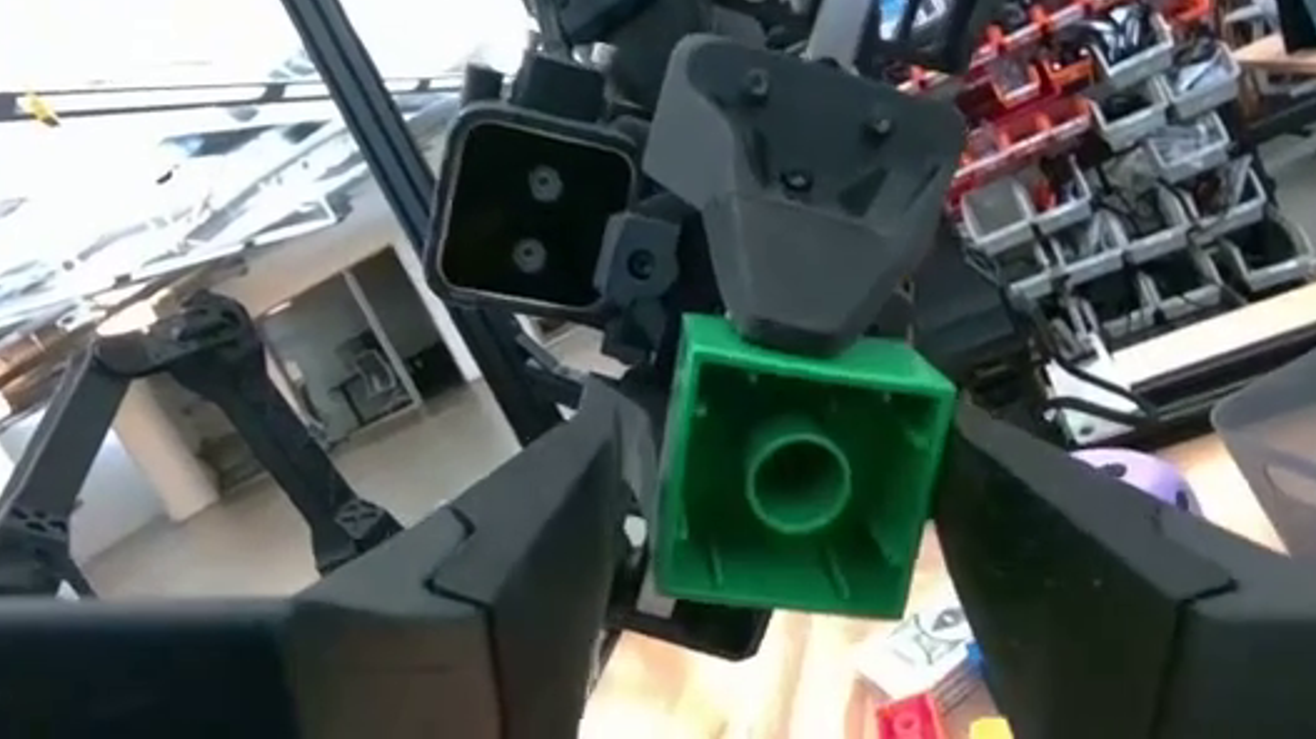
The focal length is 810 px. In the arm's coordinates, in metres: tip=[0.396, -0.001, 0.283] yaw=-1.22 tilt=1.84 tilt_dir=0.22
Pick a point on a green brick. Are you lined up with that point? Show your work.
Green brick: at (802, 453)
Going straight down, the gripper lands at: (772, 431)
Error right in the picture ≈ 0.002 m
Error up in the picture ≈ -0.003 m
Picture right, in the arm's axes = (cos(yaw), sin(yaw)) = (cos(-1.22), sin(-1.22)) = (0.344, -0.939)
Picture up, in the arm's axes = (-sin(yaw), cos(yaw)) = (0.939, 0.344)
Move = error right * picture right + error up * picture up = 0.002 * (0.344, -0.939) + (-0.003) * (0.939, 0.344) = (-0.002, -0.003) m
Target = tip + move = (0.396, -0.001) + (-0.002, -0.003) = (0.394, -0.004) m
Length of the move = sqrt((-0.002)^2 + (-0.003)^2) = 0.004 m
Lined up (within 0.02 m)? 0.004 < 0.02, so yes
